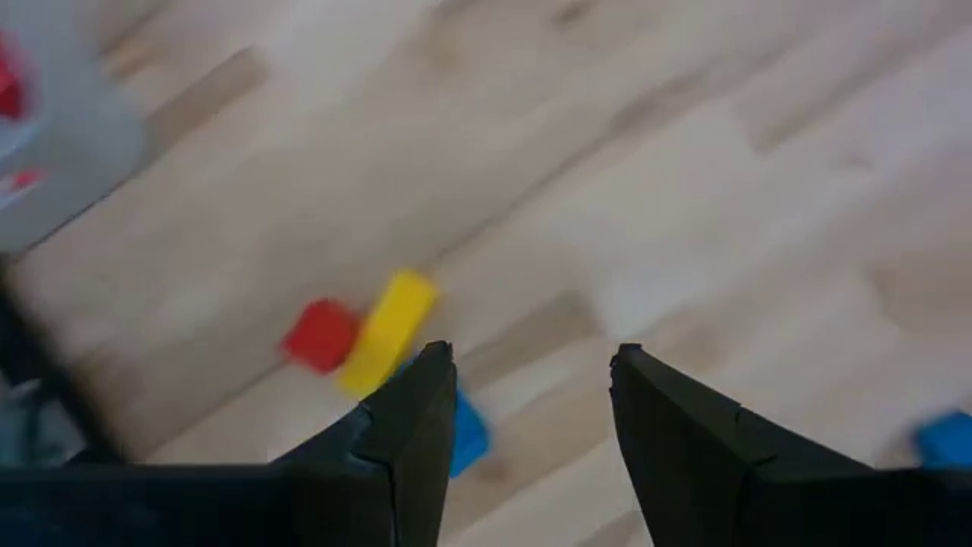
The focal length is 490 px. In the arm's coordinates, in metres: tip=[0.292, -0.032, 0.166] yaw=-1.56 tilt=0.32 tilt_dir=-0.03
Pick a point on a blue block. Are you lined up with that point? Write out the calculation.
Blue block: pixel (467, 433)
Spot straight below the gripper: (505, 303)
Gap right in the picture ≈ -0.023 m
Gap up in the picture ≈ -0.070 m
Picture right, in the arm's axes = (cos(yaw), sin(yaw)) = (cos(-1.56), sin(-1.56)) = (0.011, -1.000)
Picture up, in the arm's axes = (-sin(yaw), cos(yaw)) = (1.000, 0.011)
Move = gap right * picture right + gap up * picture up = -0.023 * (0.011, -1.000) + (-0.070) * (1.000, 0.011) = (-0.070, 0.022) m
Target = tip + move = (0.292, -0.032) + (-0.070, 0.022) = (0.222, -0.010) m
Distance to move = sqrt((-0.070)^2 + 0.022^2) = 0.073 m
Lined up (within 0.02 m)? 0.073 >= 0.02, so no
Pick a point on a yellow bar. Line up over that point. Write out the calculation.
Yellow bar: pixel (386, 330)
Spot straight below the gripper: (505, 303)
Gap right in the picture ≈ -0.066 m
Gap up in the picture ≈ -0.013 m
Picture right, in the arm's axes = (cos(yaw), sin(yaw)) = (cos(-1.56), sin(-1.56)) = (0.011, -1.000)
Picture up, in the arm's axes = (-sin(yaw), cos(yaw)) = (1.000, 0.011)
Move = gap right * picture right + gap up * picture up = -0.066 * (0.011, -1.000) + (-0.013) * (1.000, 0.011) = (-0.014, 0.066) m
Target = tip + move = (0.292, -0.032) + (-0.014, 0.066) = (0.278, 0.034) m
Distance to move = sqrt((-0.014)^2 + 0.066^2) = 0.067 m
Lined up to begin with (within 0.02 m)? 0.067 >= 0.02, so no
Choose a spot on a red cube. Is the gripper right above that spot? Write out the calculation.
Red cube: pixel (321, 336)
Spot straight below the gripper: (505, 303)
Gap right in the picture ≈ -0.098 m
Gap up in the picture ≈ -0.015 m
Picture right, in the arm's axes = (cos(yaw), sin(yaw)) = (cos(-1.56), sin(-1.56)) = (0.011, -1.000)
Picture up, in the arm's axes = (-sin(yaw), cos(yaw)) = (1.000, 0.011)
Move = gap right * picture right + gap up * picture up = -0.098 * (0.011, -1.000) + (-0.015) * (1.000, 0.011) = (-0.016, 0.098) m
Target = tip + move = (0.292, -0.032) + (-0.016, 0.098) = (0.276, 0.066) m
Distance to move = sqrt((-0.016)^2 + 0.098^2) = 0.099 m
Lined up (within 0.02 m)? 0.099 >= 0.02, so no
